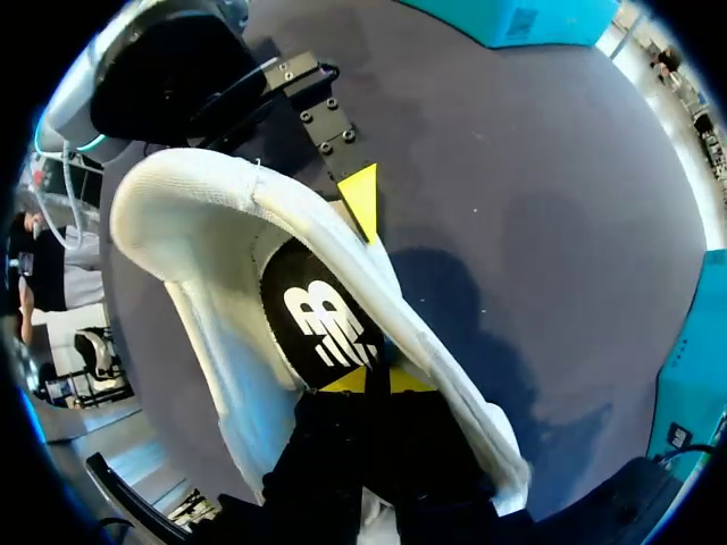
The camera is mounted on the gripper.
In camera coordinates, the point at 343,335 has a depth of 11 centimeters.
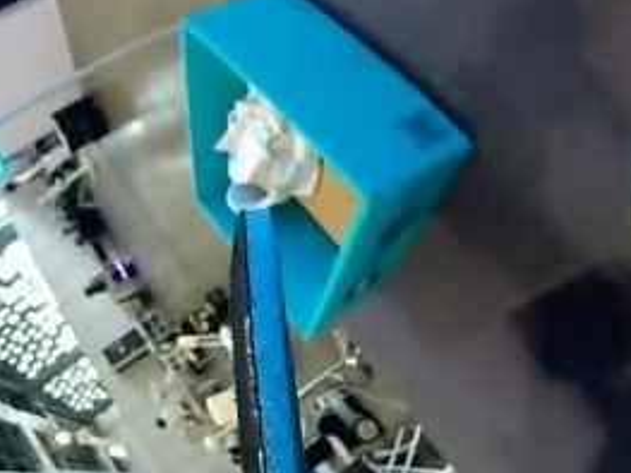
In camera coordinates, the teal shoebox at 387,142 has a depth of 45 centimeters.
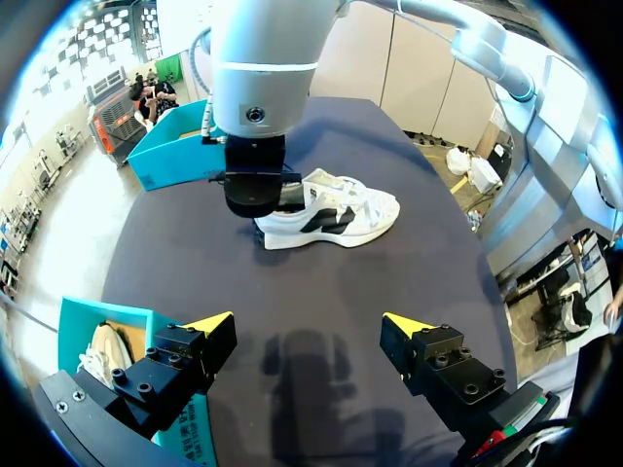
In camera coordinates, the black side marking at 321,222 has a depth of 35 centimeters.
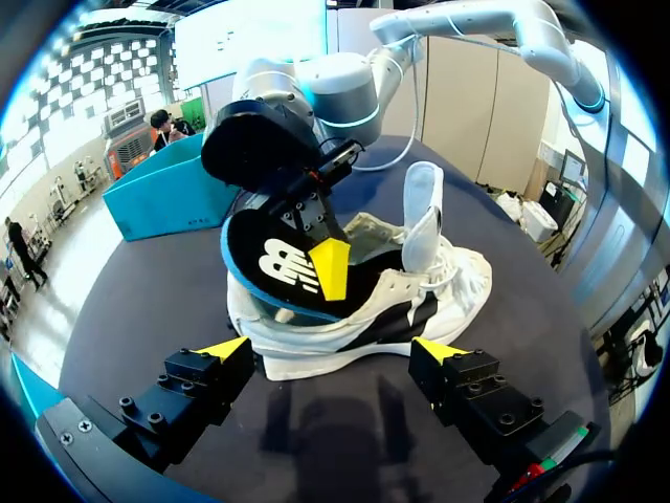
In camera coordinates, the point at 187,112 has a depth of 315 centimeters.
